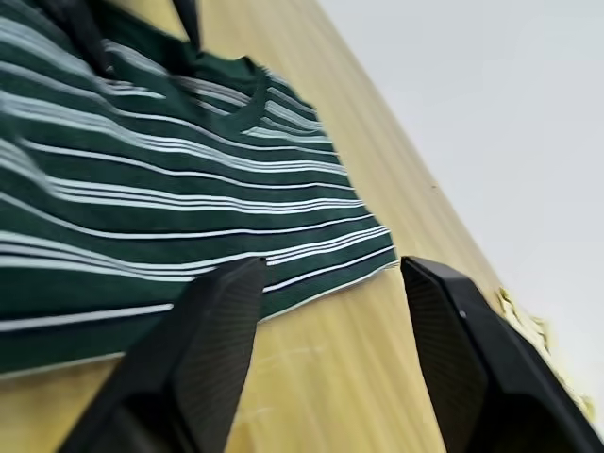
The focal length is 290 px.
* **point (x=371, y=105) camera distance:** 62.3 cm.
* **the shirt seen at (x=141, y=199) ↔ point (x=126, y=186) distance:** 0.9 cm.
* **3D dist point (x=371, y=105) to point (x=227, y=125):** 47.3 cm.
* **the shirt seen at (x=141, y=199) distance to camera:** 15.6 cm.
* **viewer distance to point (x=227, y=125):** 24.5 cm.
